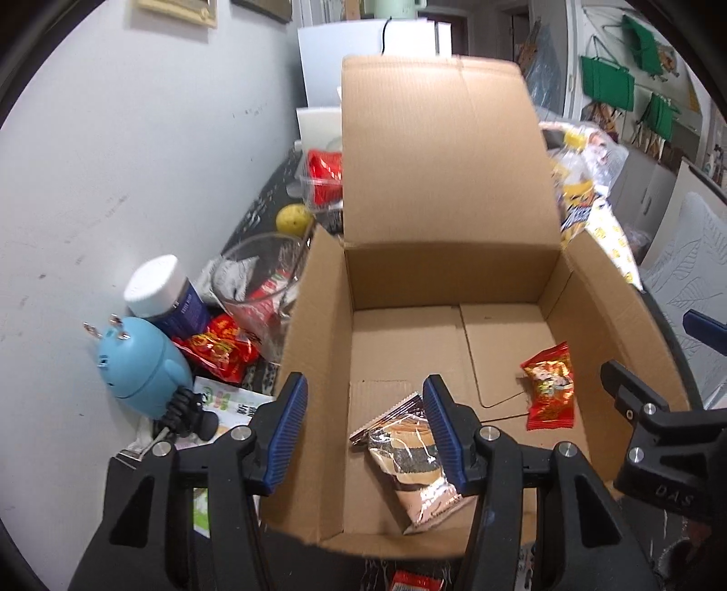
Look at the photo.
The straight-line distance between the open cardboard box at <318, 341> and the spot at pixel <261, 131> is sixty-eight centimetres.
The actual distance between the yellow fruit at <293, 218> and the light blue round gadget at <141, 364> is close to twenty-nine centimetres.
The estimated depth of the brown rice cracker packet at <414, 459> from the camera is eighteen centimetres.
Of the open cardboard box at <318, 341> and the spot at pixel <230, 255>, the shallower in depth is the open cardboard box at <318, 341>.
Seen from the camera, the yellow fruit at <293, 218> lies at a depth of thirty-nine centimetres.
distance from the brown rice cracker packet at <414, 459> to the white lid at <164, 291> is roughly twenty-seven centimetres
With the light blue round gadget at <141, 364> set to zero depth, the spot at pixel <428, 132> sits at six centimetres.
The actual distance between the spot at pixel <443, 73> and the spot at pixel <428, 132> is close to ten centimetres.
